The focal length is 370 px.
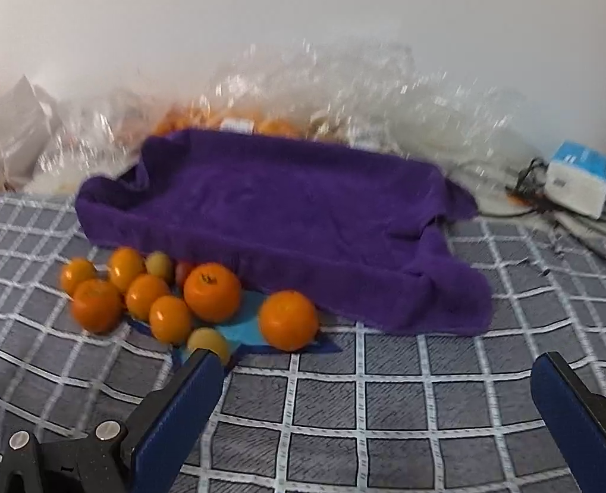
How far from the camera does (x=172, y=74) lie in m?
0.555

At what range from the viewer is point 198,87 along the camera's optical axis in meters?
0.562

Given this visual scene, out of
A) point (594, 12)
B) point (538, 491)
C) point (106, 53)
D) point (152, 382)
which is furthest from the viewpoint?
point (106, 53)

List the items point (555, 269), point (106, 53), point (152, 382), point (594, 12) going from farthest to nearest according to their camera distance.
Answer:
point (106, 53) → point (594, 12) → point (555, 269) → point (152, 382)

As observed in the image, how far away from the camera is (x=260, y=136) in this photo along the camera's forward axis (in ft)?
1.445

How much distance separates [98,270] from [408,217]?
297 mm

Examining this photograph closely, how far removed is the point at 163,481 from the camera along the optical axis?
0.070m

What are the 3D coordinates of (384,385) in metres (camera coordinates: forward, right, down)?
(0.213, 0.048, 0.087)

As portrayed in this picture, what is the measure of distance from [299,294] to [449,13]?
45.9 cm

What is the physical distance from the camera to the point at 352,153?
411 millimetres

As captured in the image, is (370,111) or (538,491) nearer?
(538,491)

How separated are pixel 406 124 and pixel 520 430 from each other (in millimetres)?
394

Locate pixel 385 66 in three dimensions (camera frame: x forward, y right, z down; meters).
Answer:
(0.471, 0.109, -0.258)

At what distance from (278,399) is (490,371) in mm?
141

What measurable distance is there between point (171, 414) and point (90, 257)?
28.9 cm

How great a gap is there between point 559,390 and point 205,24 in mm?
623

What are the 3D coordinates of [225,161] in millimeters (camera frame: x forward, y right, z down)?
(445, -100, -104)

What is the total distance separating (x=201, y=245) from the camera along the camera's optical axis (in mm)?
278

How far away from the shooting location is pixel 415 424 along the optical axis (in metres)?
0.190

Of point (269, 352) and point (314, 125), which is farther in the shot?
point (314, 125)

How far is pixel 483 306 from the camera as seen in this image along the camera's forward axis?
0.243 meters

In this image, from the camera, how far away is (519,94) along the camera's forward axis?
1.298 feet

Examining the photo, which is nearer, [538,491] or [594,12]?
[538,491]
